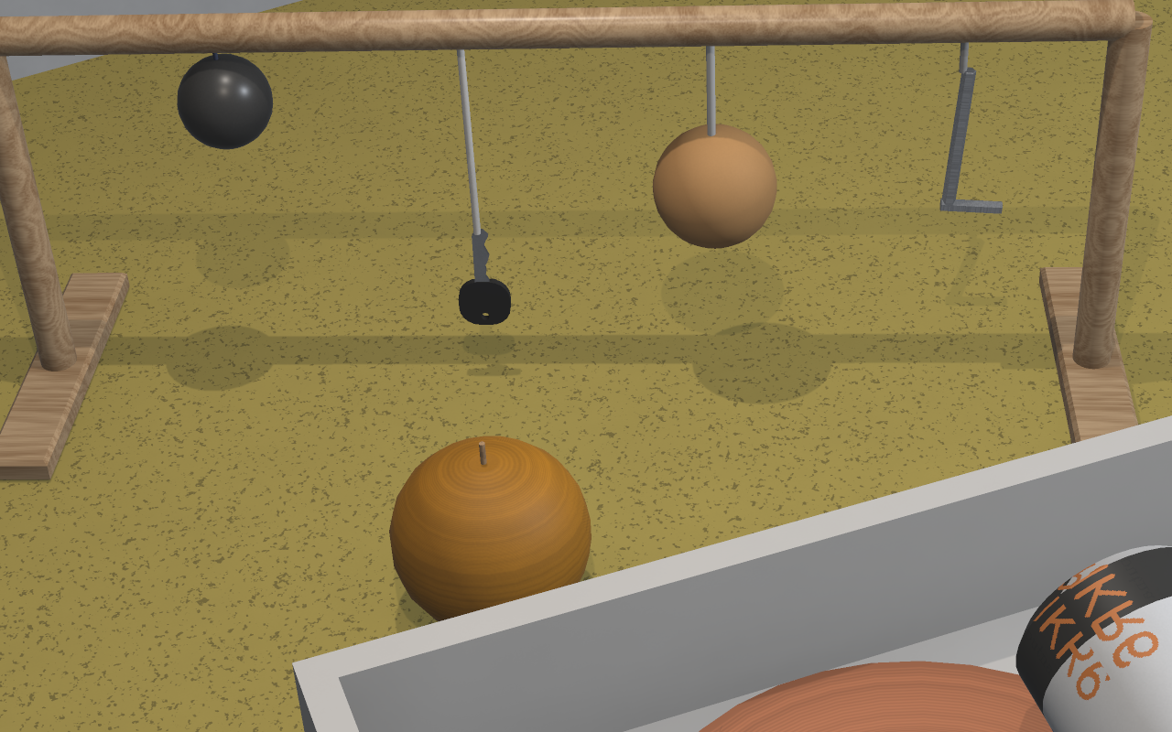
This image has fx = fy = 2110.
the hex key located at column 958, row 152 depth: 94.3 cm.
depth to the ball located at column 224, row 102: 93.2 cm.
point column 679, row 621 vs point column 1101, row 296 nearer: Point column 679, row 621.
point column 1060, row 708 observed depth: 73.8 cm.
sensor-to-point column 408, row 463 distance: 98.8 cm.
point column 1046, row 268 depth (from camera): 107.2 cm.
